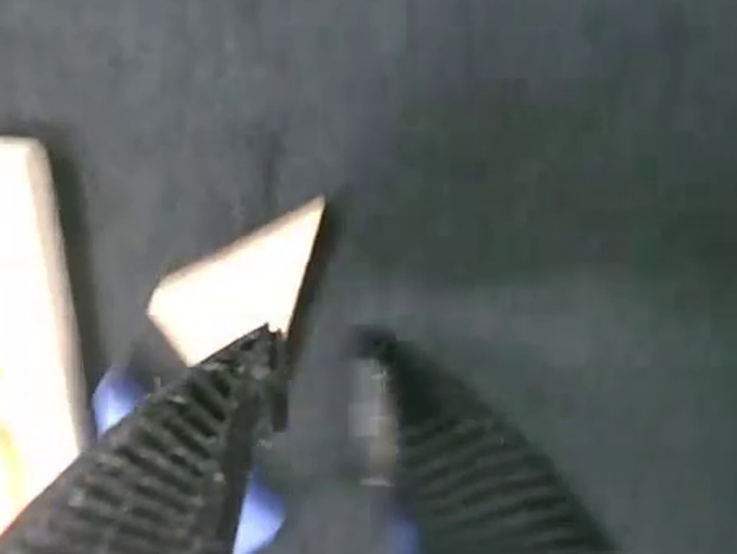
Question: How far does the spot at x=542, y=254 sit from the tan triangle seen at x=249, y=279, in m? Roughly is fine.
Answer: The distance is about 0.05 meters.

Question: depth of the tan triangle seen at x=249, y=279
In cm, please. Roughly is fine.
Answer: Maybe 14 centimeters.

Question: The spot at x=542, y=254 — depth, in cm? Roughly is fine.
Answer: 13 centimeters or so.

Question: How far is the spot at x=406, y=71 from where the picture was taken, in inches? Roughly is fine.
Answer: 5 inches.

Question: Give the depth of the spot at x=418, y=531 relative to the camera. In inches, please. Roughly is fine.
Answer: 3 inches, roughly.

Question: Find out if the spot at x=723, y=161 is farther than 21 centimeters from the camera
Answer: no

